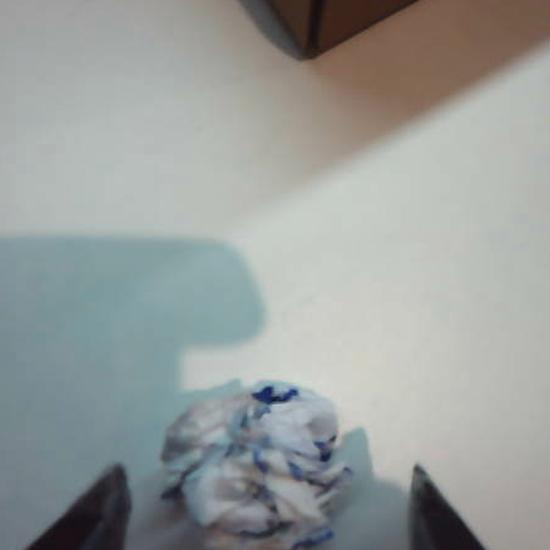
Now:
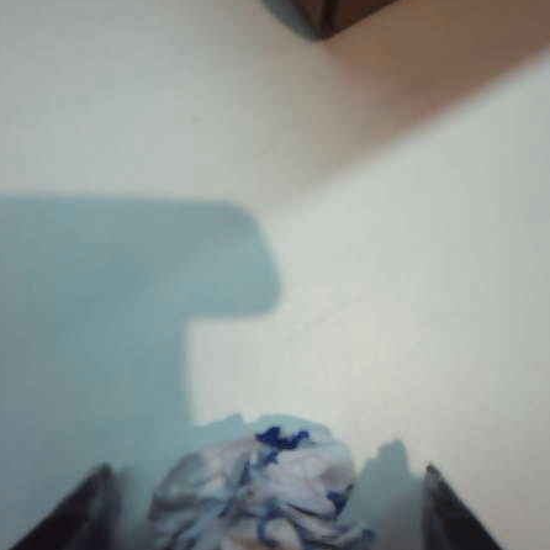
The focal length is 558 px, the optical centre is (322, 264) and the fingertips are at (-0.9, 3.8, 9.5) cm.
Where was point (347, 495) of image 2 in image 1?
[330, 446]
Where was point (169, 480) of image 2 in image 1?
[179, 423]
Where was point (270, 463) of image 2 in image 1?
[265, 413]
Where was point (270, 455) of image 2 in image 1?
[265, 409]
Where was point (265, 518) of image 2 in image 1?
[259, 452]
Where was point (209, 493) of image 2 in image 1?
[213, 440]
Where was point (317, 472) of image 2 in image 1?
[305, 421]
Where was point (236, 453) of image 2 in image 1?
[235, 404]
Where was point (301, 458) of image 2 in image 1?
[291, 408]
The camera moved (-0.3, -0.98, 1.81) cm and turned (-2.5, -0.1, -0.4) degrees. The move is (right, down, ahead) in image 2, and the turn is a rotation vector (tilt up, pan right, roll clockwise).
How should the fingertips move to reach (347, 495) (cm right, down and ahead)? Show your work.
Match in image 1: (330, 446)
Lens distortion: small
Without the rotation = (330, 446) rotated by (2.5, 0.1, 0.4) degrees = (330, 419)
Shift in y = 419 - 495 = -76 px
Pixels from centre = 419 - 264 = 155 px
Depth = (focal length · move down - pixels from centre · move ahead) / shift = (558 · (-0.98) - 155 · 1.81) / (-76) = (-546.84 - 280.55) / (-76) = -827.39 / (-76) = 10.9 cm
Right of the camera = (x - centre x) · depth / focal length = (347 - 322) · 10.9 / 558 = 0.5 cm
Down from the camera = (y - centre y) · depth / focal length = (495 - 264) · 10.9 / 558 = 4.5 cm
From the fingertips = (right, down, depth) - fingertips = (0.5, 4.5, 10.9) - (-0.9, 3.8, 9.5) = (1.4, 0.7, 1.4) cm
Would the fingertips close on that exact spot? maybe
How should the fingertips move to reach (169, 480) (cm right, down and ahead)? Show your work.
Match in image 1: (179, 423)
Lens distortion: small
Without the rotation = (179, 423) rotated by (2.5, 0.1, 0.4) degrees = (181, 396)
Shift in y = 396 - 480 = -84 px
Pixels from centre = 396 - 264 = 132 px
Depth = (focal length · move down - pixels from centre · move ahead) / shift = (558 · (-0.98) - 132 · 1.81) / (-84) = (-546.84 - 238.92) / (-84) = -785.76 / (-84) = 9.4 cm
Right of the camera = (x - centre x) · depth / focal length = (169 - 322) · 9.4 / 558 = -2.6 cm
Down from the camera = (y - centre y) · depth / focal length = (480 - 264) · 9.4 / 558 = 3.6 cm
From the fingertips = (right, down, depth) - fingertips = (-2.6, 3.6, 9.4) - (-0.9, 3.8, 9.5) = (-1.7, -0.2, -0.1) cm
Would the fingertips close on that exact spot? yes
